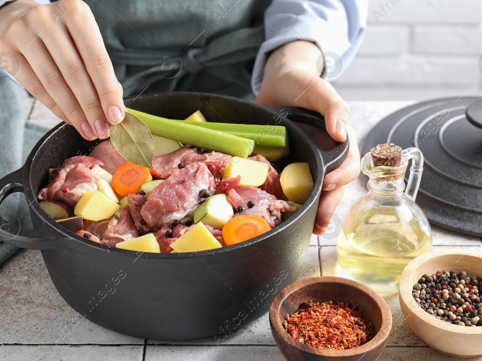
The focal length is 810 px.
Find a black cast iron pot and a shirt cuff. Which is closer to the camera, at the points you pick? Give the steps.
Black cast iron pot: at (169, 276), depth: about 56.2 cm
Shirt cuff: at (307, 34), depth: about 89.3 cm
Depths: 56.2 < 89.3
Answer: black cast iron pot
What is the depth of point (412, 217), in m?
0.663
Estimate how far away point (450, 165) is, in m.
0.796
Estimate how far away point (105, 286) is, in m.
0.580
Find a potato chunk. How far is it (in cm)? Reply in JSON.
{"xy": [196, 240], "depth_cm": 59.8}
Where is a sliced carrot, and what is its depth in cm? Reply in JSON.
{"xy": [243, 228], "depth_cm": 62.2}
